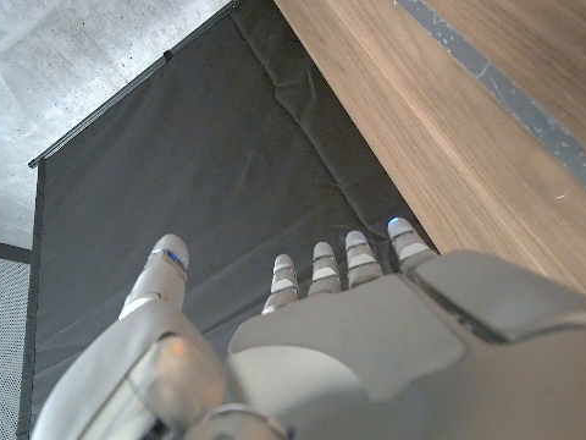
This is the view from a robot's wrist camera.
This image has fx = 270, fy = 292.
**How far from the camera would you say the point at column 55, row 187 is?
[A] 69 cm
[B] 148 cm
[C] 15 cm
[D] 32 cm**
A

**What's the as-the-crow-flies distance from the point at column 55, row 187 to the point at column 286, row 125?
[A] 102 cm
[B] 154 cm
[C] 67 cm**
C

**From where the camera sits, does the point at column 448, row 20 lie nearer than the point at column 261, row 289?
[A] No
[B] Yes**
B

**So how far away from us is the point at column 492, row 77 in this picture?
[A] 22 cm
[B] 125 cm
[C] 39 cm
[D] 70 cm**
A

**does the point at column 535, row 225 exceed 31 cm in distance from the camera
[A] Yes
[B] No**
B

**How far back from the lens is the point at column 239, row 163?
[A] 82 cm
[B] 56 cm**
B

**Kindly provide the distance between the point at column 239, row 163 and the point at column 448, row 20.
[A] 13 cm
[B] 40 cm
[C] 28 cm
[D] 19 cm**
B

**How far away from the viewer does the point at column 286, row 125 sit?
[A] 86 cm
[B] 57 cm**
B

